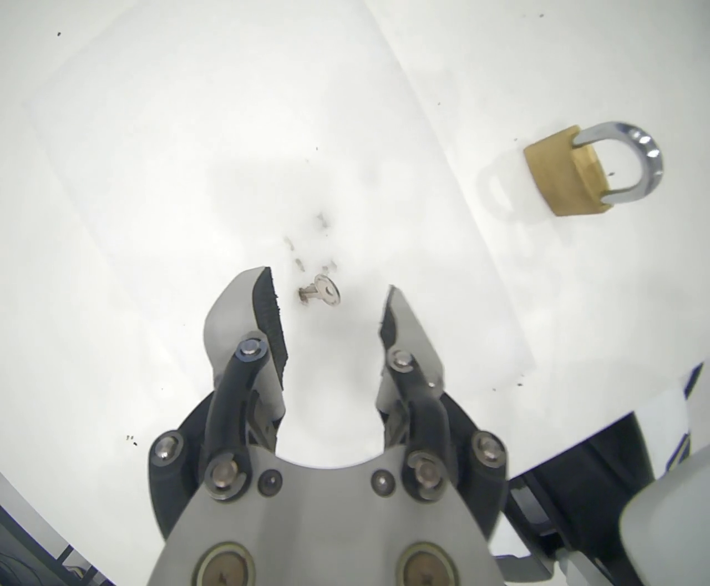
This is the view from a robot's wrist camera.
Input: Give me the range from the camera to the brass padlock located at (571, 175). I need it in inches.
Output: 4.9 inches.
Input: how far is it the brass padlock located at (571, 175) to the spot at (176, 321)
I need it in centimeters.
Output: 23.7 centimeters.
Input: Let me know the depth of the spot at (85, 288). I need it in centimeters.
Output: 16.6 centimeters.
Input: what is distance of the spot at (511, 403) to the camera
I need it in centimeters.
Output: 18.1 centimeters.
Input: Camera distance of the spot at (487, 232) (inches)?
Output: 6.2 inches.
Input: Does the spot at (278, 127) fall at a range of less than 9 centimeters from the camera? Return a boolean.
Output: False
